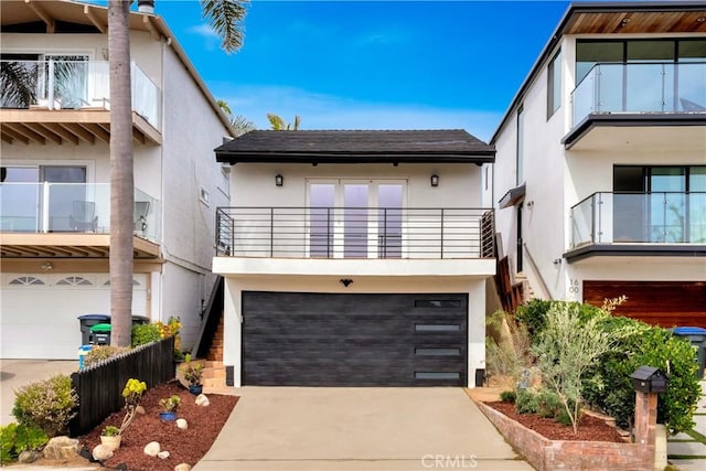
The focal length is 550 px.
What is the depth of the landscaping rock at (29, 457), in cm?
700.4
